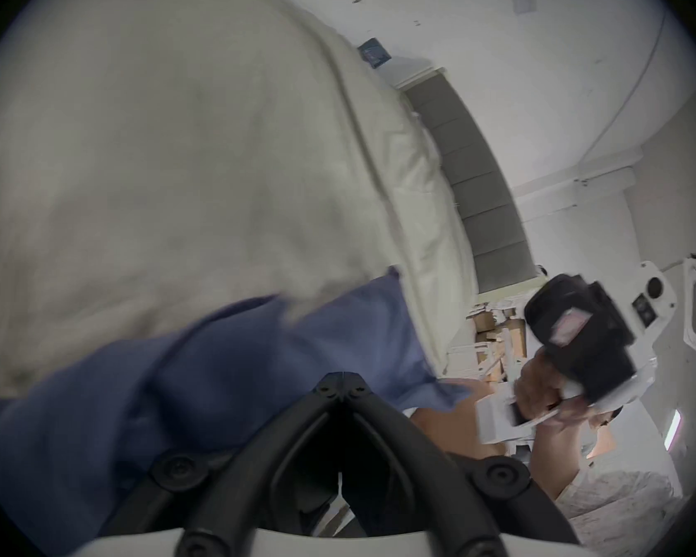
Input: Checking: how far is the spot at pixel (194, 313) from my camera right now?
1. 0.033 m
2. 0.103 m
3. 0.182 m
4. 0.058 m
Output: 2. 0.103 m
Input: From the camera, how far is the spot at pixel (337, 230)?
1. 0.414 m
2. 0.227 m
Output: 2. 0.227 m
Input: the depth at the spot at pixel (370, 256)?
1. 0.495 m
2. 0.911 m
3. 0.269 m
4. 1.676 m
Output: 3. 0.269 m
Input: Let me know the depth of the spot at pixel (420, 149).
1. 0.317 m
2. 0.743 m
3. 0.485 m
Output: 2. 0.743 m
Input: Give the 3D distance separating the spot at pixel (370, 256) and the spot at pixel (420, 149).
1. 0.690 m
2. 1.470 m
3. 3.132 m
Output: 1. 0.690 m
